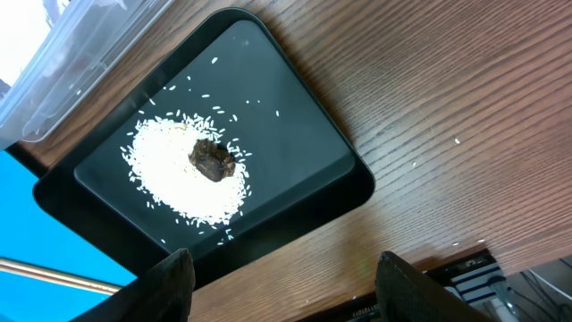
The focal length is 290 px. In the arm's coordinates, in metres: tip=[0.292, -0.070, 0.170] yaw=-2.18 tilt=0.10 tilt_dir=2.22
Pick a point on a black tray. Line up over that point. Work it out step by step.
Black tray: pixel (305, 195)
Going straight down, the gripper lands at: (291, 97)
Gap right in the image ≈ 0.016 m
Gap up in the image ≈ -0.103 m
Image right, in the arm's axes = (cos(yaw), sin(yaw)) = (cos(-2.18), sin(-2.18)) = (-0.572, -0.820)
Image up, in the arm's axes = (-sin(yaw), cos(yaw)) = (0.820, -0.572)
Move = gap right · image right + gap up · image up = 0.016 · (-0.572, -0.820) + (-0.103) · (0.820, -0.572) = (-0.094, 0.046) m
Target = tip + move = (0.292, -0.070) + (-0.094, 0.046) = (0.198, -0.024) m
Distance to move = √((-0.094)² + 0.046²) = 0.105 m
Lined up already (within 0.02 m)? 0.105 ≥ 0.02, so no
